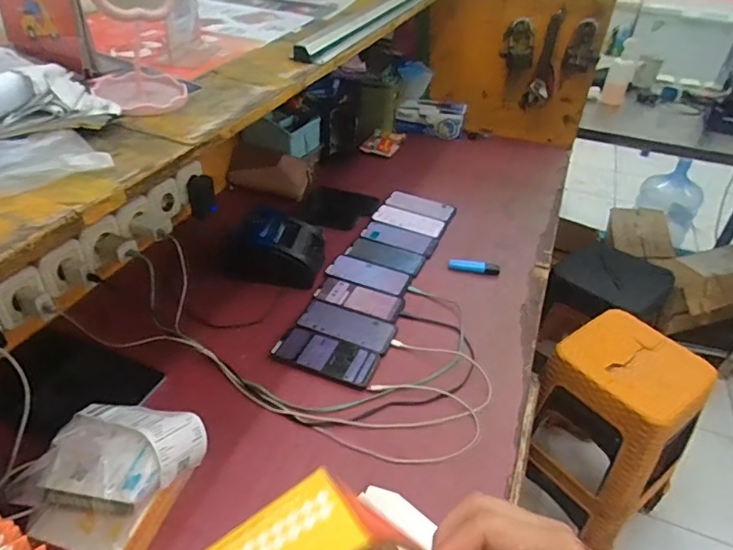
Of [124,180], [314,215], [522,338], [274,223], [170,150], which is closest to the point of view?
[124,180]

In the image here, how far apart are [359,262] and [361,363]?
0.292 metres

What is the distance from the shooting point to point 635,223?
2.119m

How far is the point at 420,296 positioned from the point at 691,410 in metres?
0.660

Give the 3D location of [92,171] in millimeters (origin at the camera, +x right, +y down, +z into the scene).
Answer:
(-241, -91, 452)

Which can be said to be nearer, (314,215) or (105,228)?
(105,228)

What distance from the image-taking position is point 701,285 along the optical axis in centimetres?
195.0

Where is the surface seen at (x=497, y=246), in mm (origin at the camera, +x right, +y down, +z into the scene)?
(301, -66, 1180)

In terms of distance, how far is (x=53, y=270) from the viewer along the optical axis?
0.826 metres

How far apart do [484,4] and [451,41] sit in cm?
17.6

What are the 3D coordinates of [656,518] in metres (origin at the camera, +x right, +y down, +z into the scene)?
(0.858, 0.720, 1.520)

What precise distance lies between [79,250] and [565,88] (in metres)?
1.366

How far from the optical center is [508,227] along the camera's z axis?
4.049 ft

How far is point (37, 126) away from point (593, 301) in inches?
59.68

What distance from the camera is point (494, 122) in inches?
68.19

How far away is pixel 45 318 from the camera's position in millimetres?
784

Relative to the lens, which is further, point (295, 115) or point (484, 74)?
point (484, 74)

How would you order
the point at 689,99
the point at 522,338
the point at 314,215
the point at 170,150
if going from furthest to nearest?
the point at 689,99
the point at 314,215
the point at 522,338
the point at 170,150

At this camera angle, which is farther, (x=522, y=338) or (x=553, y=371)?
(x=553, y=371)

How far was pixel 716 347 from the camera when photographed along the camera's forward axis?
1.874m

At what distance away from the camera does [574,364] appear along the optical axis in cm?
122.0

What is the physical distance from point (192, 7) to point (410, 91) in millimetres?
1006

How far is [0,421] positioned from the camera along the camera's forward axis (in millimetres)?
784
